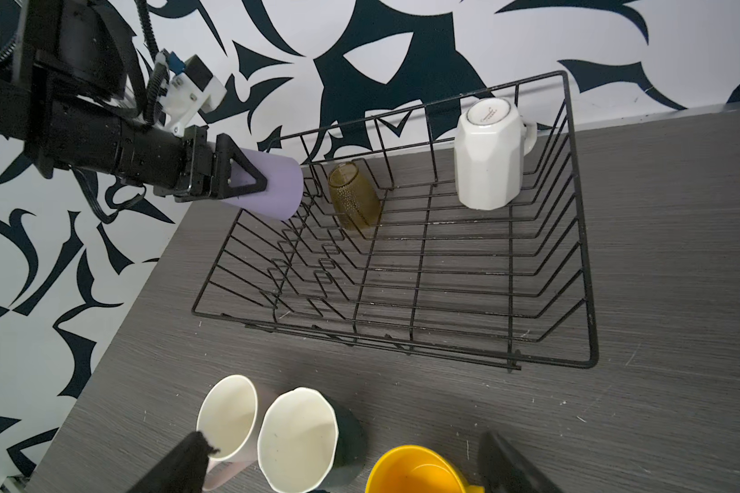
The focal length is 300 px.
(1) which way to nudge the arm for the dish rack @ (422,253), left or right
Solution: right
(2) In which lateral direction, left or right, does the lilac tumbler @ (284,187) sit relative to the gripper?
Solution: left
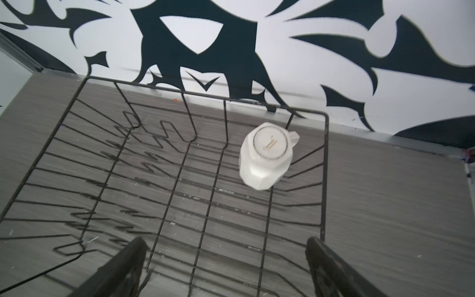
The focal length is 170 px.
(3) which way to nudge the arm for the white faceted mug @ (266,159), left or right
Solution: right
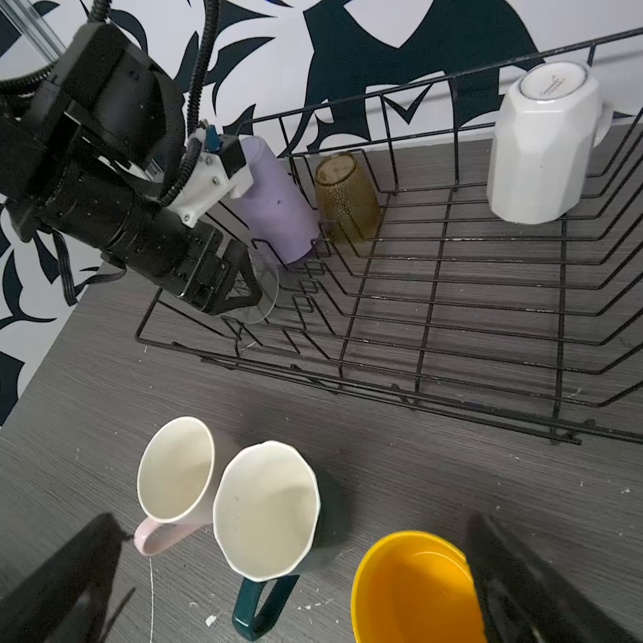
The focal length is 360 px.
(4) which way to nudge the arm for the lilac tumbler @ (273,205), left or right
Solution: left
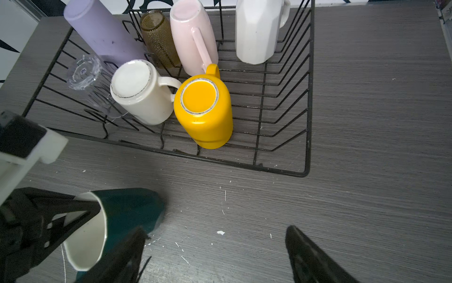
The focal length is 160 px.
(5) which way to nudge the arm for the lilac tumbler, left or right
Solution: left
